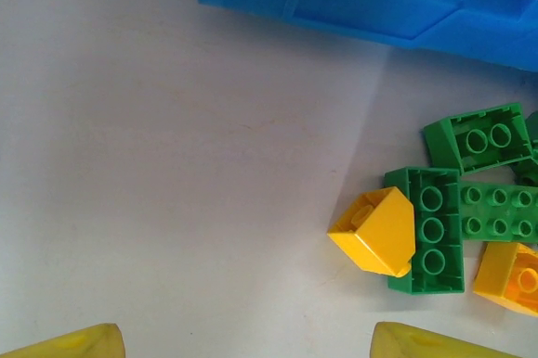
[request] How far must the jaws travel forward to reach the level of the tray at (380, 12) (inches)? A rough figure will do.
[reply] 5 inches
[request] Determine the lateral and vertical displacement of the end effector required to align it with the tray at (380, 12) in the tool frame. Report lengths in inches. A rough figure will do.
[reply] right: 2 inches; up: 3 inches
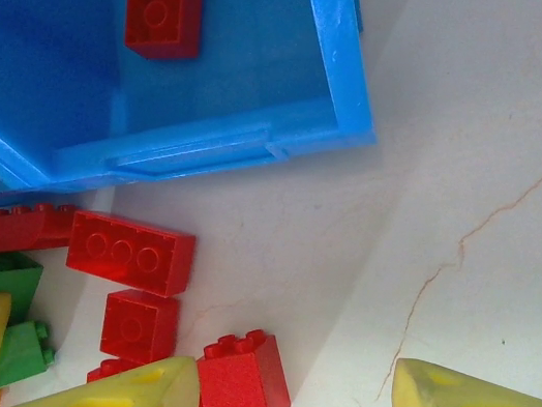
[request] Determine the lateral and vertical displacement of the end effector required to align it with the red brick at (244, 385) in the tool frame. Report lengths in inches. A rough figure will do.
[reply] left: 1 inch; down: 3 inches
